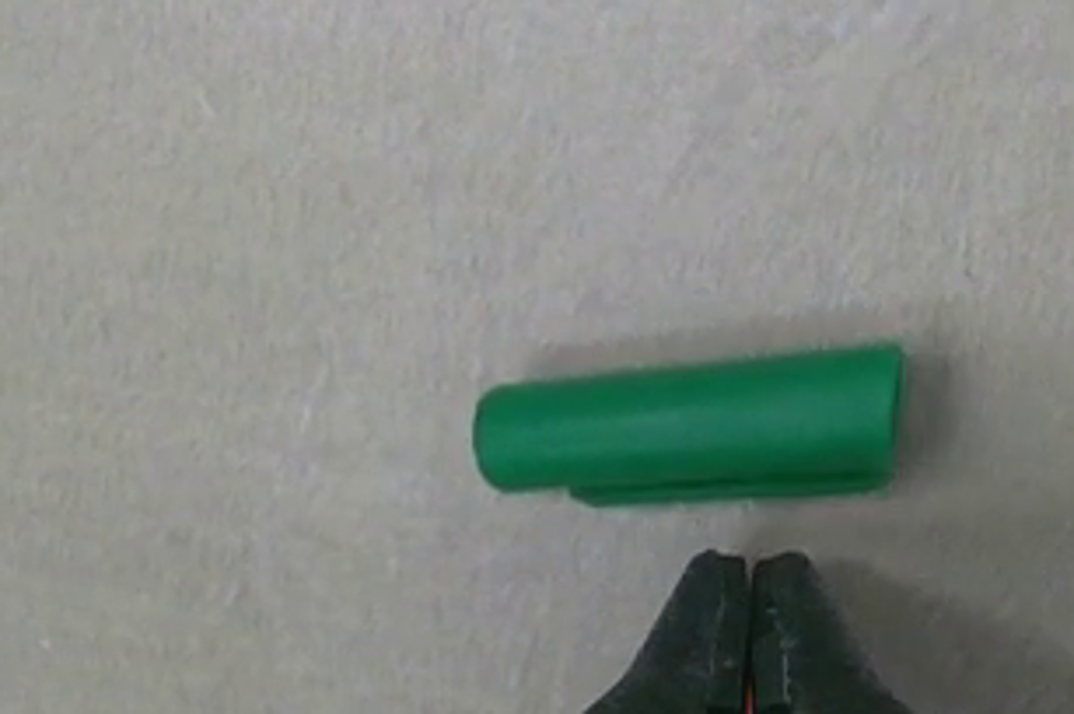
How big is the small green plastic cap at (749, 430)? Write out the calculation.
Real span ≈ 4.1 cm
Opposite edges: (478, 459), (899, 415)
Span in pixels = √((899 − 478)² + (459 − 415)²) = 423 px
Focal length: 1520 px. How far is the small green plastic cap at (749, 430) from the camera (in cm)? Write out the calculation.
Distance = focal length × real span ÷ span in pixels = 1520 × 4.1 ÷ 423 = 14.7 cm
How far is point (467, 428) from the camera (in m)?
0.16
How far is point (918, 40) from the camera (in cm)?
13.4
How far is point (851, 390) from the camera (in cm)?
13.6
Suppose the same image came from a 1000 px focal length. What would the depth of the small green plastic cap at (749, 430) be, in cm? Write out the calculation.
Distance = focal length × real span ÷ span in pixels = 1000 × 4.1 ÷ 423 = 9.7 cm
